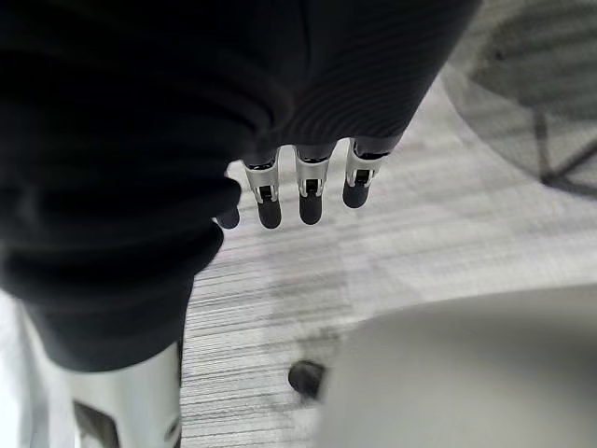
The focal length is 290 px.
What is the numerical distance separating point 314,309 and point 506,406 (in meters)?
0.461

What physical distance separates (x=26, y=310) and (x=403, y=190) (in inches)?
24.61

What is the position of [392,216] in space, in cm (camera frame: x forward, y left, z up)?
(59.9, -22.0, 4.6)

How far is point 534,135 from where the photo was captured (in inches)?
22.74

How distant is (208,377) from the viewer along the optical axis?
0.622m

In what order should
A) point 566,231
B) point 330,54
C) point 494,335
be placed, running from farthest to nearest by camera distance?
point 566,231, point 494,335, point 330,54

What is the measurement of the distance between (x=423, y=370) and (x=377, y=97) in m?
0.160

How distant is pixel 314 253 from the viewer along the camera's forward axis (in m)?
0.612

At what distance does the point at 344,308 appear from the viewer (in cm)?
59.2

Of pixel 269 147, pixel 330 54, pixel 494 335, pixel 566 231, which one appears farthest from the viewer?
pixel 566 231

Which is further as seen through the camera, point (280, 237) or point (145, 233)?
point (280, 237)

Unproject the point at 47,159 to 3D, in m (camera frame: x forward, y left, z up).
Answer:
(0.049, 0.039, 0.013)

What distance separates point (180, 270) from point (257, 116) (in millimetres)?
42

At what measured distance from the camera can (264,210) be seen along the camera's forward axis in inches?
8.63

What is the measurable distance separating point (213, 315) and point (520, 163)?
694 mm

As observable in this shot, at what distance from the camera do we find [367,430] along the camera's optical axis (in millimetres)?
173

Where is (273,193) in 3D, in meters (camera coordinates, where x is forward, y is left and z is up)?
(0.204, 0.007, 0.031)

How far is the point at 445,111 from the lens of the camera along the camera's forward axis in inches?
23.98

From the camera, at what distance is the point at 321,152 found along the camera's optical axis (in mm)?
133

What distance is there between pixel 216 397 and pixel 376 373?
534mm

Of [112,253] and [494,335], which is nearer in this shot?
[112,253]

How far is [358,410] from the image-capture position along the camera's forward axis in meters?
0.179

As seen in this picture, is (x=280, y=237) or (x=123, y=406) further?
(x=280, y=237)
